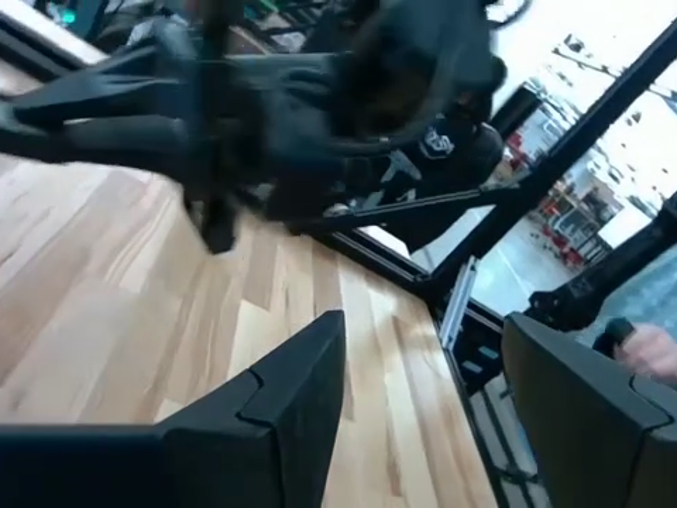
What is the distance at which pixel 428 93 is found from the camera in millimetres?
232

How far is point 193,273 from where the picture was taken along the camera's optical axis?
46.9 centimetres

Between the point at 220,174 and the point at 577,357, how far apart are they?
21.9cm

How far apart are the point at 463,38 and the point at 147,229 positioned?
36.3cm

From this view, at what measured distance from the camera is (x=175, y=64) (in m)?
0.221

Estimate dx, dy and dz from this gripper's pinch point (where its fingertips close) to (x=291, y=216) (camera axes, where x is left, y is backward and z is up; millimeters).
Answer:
(45, -133, 39)

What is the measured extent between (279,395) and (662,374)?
1.781ft

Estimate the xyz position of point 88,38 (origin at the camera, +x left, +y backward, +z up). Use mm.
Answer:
(746, -1441, 645)

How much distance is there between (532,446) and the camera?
8.5 centimetres

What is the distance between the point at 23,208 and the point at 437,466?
17.75 inches

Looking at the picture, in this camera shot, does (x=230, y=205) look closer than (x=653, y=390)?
No

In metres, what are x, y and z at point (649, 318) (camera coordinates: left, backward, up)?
(-1.414, -1.941, -0.292)

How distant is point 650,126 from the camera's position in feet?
11.682

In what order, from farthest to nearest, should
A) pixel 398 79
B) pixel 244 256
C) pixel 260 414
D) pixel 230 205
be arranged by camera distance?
1. pixel 244 256
2. pixel 230 205
3. pixel 398 79
4. pixel 260 414

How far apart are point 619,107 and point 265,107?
544 mm

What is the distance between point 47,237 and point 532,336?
1.346 feet

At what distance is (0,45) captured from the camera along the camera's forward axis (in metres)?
0.544

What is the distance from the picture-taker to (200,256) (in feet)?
1.631

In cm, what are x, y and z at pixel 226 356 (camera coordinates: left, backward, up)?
(9.7, -41.1, -9.0)

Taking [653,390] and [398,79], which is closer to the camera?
[653,390]

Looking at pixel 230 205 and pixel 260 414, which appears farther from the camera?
pixel 230 205

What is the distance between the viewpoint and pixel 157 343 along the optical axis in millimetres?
377

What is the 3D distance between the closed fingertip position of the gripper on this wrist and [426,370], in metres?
0.524

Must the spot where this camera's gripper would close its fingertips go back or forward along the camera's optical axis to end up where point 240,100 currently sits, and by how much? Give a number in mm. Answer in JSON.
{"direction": "forward", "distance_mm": 134}

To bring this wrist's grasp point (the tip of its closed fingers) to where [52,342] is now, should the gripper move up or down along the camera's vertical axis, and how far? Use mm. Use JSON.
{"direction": "down", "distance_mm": 40}

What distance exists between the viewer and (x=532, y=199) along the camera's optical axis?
0.659 m

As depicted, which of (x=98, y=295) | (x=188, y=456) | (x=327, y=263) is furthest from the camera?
(x=327, y=263)
